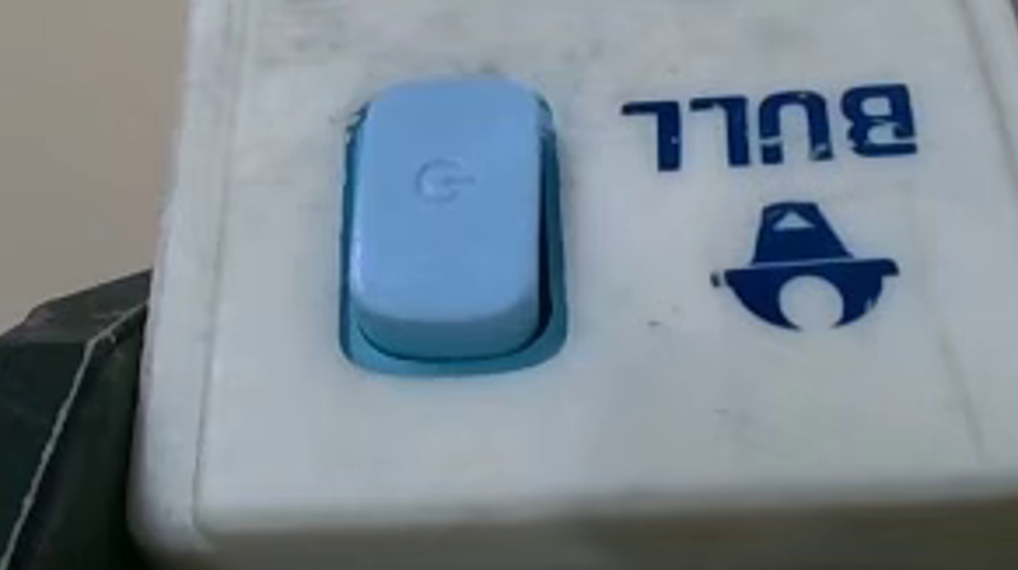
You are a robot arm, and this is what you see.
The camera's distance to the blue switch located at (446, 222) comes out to 8 cm.
